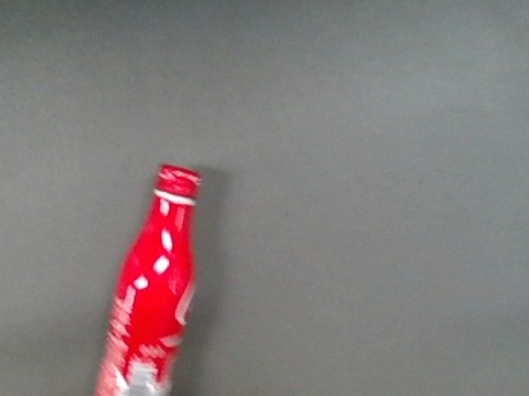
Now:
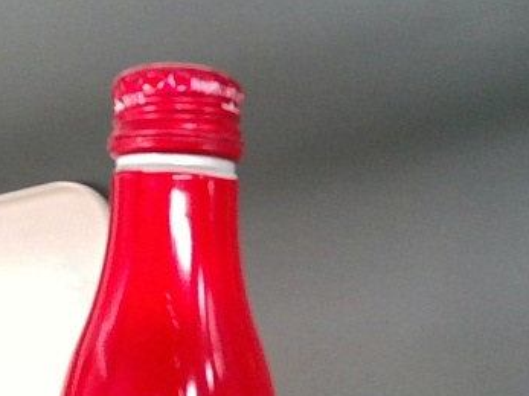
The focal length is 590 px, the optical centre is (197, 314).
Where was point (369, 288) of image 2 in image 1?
[97, 137]
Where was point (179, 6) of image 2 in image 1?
out of view
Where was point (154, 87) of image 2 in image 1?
moved
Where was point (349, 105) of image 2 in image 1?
out of view
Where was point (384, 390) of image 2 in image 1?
[118, 241]
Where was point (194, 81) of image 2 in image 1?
moved
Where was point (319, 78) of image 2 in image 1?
out of view
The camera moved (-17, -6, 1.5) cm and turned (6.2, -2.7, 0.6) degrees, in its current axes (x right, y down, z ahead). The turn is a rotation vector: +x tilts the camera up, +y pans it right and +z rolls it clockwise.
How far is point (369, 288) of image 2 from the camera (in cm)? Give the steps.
Same point in image 1: (97, 137)
Lens distortion: small
Without the rotation = (97, 137) rotated by (-6.2, 2.7, -0.6) degrees = (126, 206)
Shift in x = 126 - 369 = -243 px
Pixels from centre = 126 - 197 = -71 px
Depth = (focal length * move right - pixels from centre * move ahead) / shift = (590 * (-17) - (-71) * 1.5) / (-243) = (-10030 - (-106.5)) / (-243) = -9923.5 / (-243) = 40.8 cm
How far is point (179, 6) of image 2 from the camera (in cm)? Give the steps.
Same point in image 1: out of view, so can't triangulate
Depth by eye: about 40.0 cm
